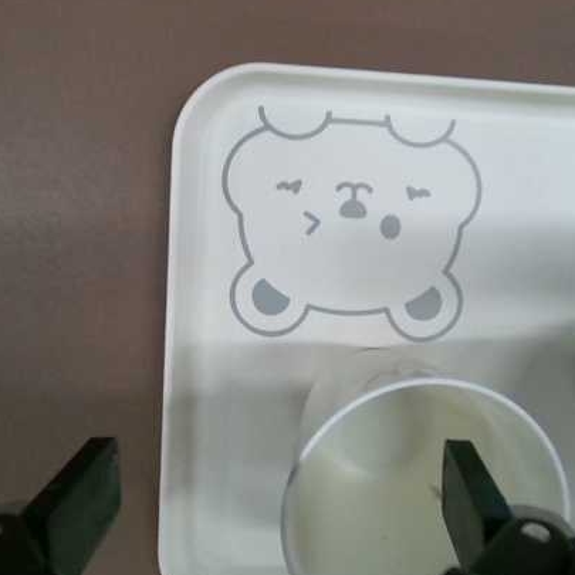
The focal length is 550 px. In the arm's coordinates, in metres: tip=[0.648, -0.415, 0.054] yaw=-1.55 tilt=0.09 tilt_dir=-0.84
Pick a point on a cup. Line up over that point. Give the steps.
Cup: pixel (362, 518)
Where the gripper would land: (280, 469)
Offset right in the picture ≈ 0.029 m
Offset up in the picture ≈ -0.035 m
Picture right, in the arm's axes = (cos(yaw), sin(yaw)) = (cos(-1.55), sin(-1.55)) = (0.021, -1.000)
Picture up, in the arm's axes = (-sin(yaw), cos(yaw)) = (1.000, 0.021)
Move = offset right × picture right + offset up × picture up = 0.029 × (0.021, -1.000) + (-0.035) × (1.000, 0.021) = (-0.034, -0.030) m
New position = tip + move = (0.648, -0.415) + (-0.034, -0.030) = (0.614, -0.445) m
Length of the move = √((-0.034)² + (-0.030)²) = 0.045 m
Lined up already (within 0.02 m)? 0.045 ≥ 0.02, so no
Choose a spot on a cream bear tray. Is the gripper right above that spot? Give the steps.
Cream bear tray: pixel (489, 230)
Where the gripper would land: (280, 469)
Offset right in the picture ≈ 0.086 m
Offset up in the picture ≈ 0.072 m
Picture right, in the arm's axes = (cos(yaw), sin(yaw)) = (cos(-1.55), sin(-1.55)) = (0.021, -1.000)
Picture up, in the arm's axes = (-sin(yaw), cos(yaw)) = (1.000, 0.021)
Move = offset right × picture right + offset up × picture up = 0.086 × (0.021, -1.000) + 0.072 × (1.000, 0.021) = (0.074, -0.084) m
New position = tip + move = (0.648, -0.415) + (0.074, -0.084) = (0.722, -0.499) m
Length of the move = √(0.074² + (-0.084)²) = 0.112 m
Lined up (within 0.02 m)? 0.112 ≥ 0.02, so no
